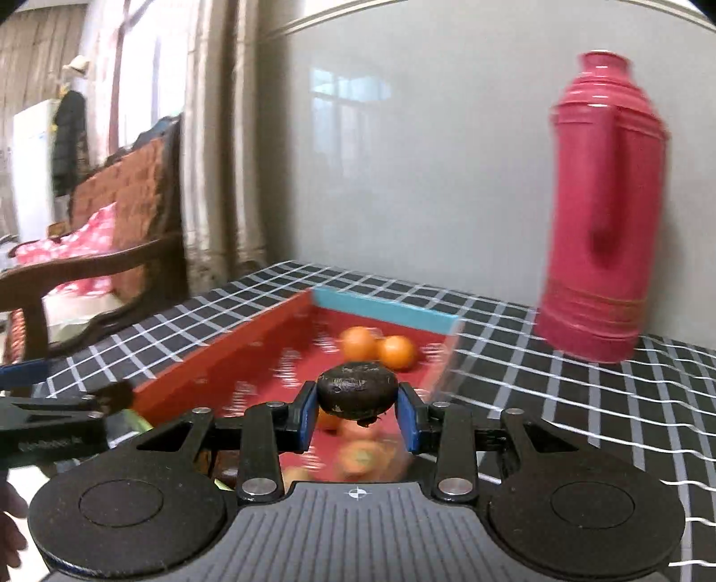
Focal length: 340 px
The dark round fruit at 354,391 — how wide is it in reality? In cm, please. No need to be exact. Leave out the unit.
3

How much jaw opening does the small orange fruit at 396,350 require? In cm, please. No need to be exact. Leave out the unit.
4

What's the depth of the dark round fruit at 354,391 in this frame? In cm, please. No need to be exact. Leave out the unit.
12

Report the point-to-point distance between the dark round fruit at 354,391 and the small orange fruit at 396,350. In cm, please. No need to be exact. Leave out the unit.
19

